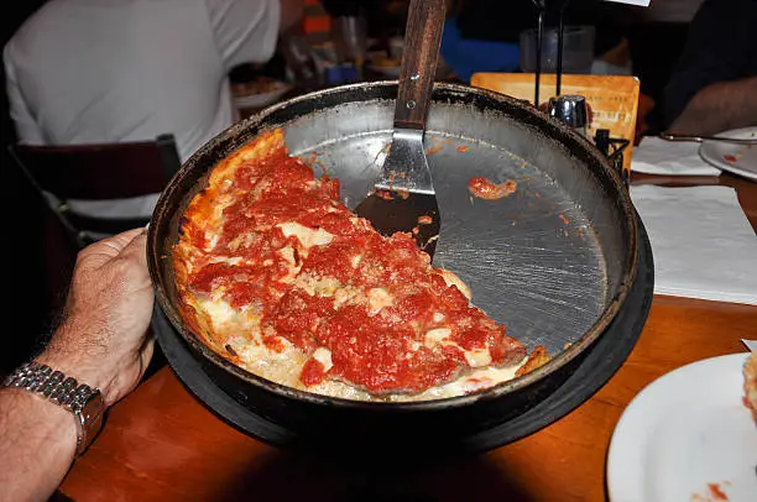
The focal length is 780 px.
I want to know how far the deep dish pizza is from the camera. ~502 mm.
